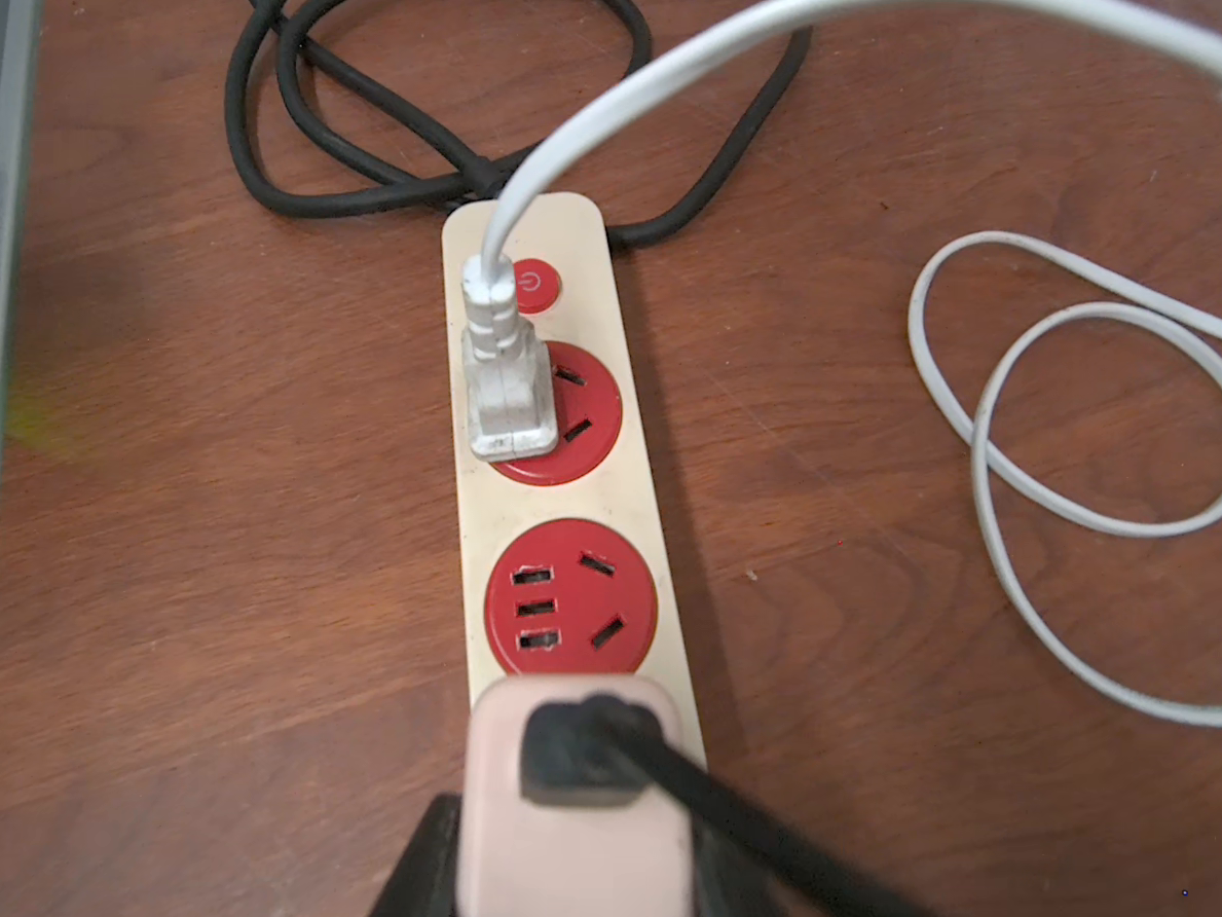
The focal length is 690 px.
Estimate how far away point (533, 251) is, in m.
0.183
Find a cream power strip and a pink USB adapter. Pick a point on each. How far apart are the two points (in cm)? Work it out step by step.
Cream power strip: pixel (645, 521), depth ≈ 15.3 cm
Pink USB adapter: pixel (579, 891), depth ≈ 7.3 cm
Offset across the image ≈ 3.2 cm
Depth offset = 15.3 - 7.3 = 8.0 cm
Distance = sqrt(offset across the image^2 + depth offset^2) = sqrt(3.2^2 + 8.0^2) = 8.6 cm
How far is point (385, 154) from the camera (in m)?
0.235
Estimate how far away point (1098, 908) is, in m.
0.144
